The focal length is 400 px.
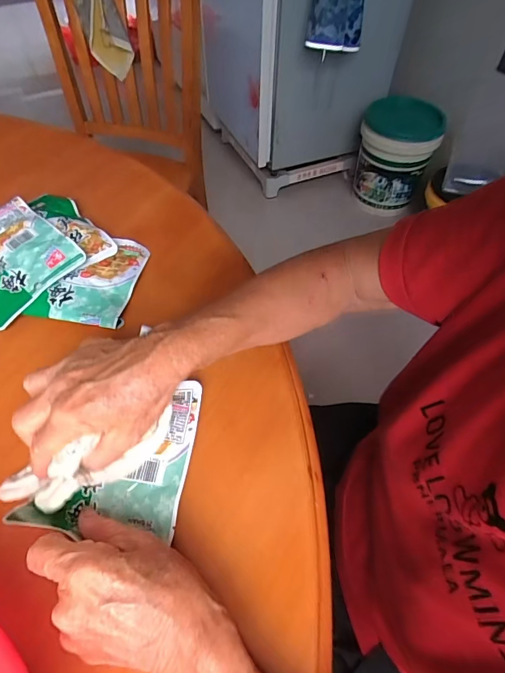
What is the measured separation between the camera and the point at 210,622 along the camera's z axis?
0.221 m

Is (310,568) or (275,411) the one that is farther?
(275,411)

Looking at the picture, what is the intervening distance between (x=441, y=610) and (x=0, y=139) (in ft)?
2.451

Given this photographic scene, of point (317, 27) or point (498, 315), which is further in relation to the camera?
point (317, 27)

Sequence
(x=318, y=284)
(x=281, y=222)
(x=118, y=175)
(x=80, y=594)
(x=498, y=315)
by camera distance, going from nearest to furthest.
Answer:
(x=80, y=594) < (x=498, y=315) < (x=318, y=284) < (x=118, y=175) < (x=281, y=222)

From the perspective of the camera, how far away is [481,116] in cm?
135.0

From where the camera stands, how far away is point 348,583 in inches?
16.51

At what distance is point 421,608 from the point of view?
0.273m

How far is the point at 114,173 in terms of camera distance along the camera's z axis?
0.502 metres

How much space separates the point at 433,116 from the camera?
4.553 feet

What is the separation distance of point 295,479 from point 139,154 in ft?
3.542

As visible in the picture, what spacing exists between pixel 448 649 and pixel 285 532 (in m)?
0.119

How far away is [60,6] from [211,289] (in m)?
0.939

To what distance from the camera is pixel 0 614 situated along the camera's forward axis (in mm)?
255

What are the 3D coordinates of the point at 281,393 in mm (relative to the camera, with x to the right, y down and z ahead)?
(27, 52, 363)

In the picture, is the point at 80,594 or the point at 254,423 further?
the point at 254,423

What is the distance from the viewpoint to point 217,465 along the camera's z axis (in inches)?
12.30

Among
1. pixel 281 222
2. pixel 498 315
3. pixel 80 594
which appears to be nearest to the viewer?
pixel 80 594

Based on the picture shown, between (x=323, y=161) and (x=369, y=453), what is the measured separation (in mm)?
1509

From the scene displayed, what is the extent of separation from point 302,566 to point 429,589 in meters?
0.086

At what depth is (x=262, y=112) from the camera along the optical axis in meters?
1.407

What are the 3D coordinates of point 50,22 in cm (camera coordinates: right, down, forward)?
(-47.5, -73.9, 93.5)

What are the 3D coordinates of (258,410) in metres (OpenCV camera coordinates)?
(0.005, 0.064, 0.345)
